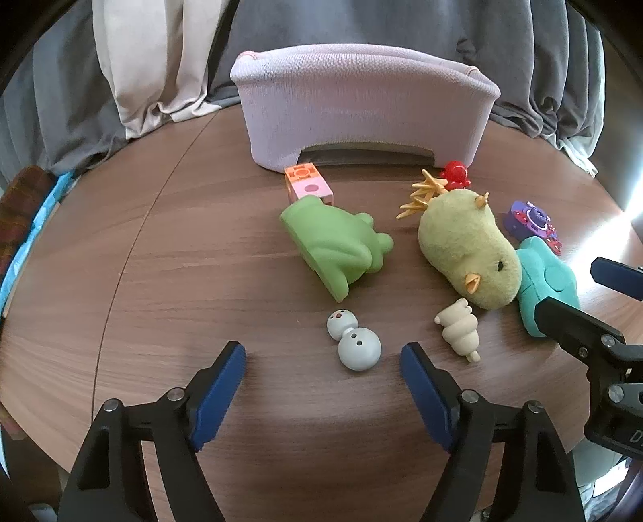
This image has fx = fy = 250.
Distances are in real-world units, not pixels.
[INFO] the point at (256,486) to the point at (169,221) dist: 21.3 centimetres
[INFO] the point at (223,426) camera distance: 10.3 centimetres
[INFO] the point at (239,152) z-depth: 25.0 centimetres
